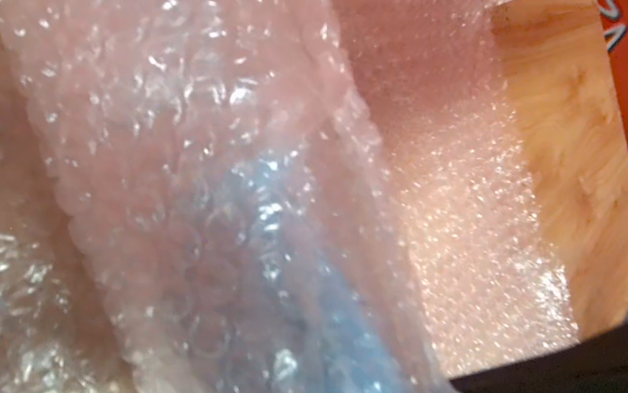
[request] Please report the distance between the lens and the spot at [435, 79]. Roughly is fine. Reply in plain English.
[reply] It's 28 centimetres away.
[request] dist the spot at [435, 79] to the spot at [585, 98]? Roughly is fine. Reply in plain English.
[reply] Close to 26 centimetres.
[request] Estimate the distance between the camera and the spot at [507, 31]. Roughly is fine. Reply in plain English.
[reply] Close to 36 centimetres.
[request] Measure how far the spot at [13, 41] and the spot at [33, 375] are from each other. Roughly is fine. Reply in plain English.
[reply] It comes to 8 centimetres.
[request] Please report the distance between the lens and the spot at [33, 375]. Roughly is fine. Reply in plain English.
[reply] Its depth is about 12 centimetres.
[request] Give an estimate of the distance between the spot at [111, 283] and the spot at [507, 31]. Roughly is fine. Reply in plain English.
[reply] Best guess: 32 centimetres.
